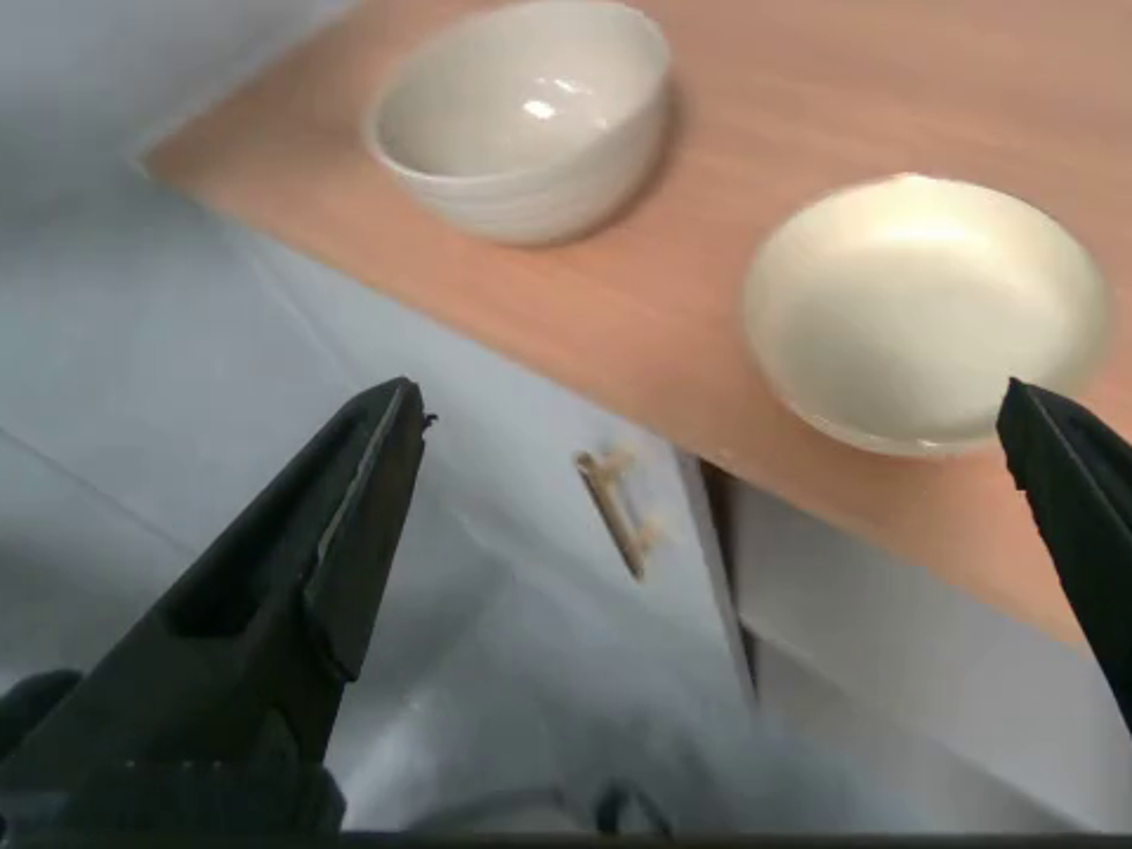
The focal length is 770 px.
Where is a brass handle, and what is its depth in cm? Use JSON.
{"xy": [602, 470], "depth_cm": 46.8}
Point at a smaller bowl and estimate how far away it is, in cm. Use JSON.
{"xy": [517, 116], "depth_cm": 44.5}
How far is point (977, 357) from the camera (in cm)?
32.6
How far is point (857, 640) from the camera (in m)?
0.63
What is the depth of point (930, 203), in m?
0.36
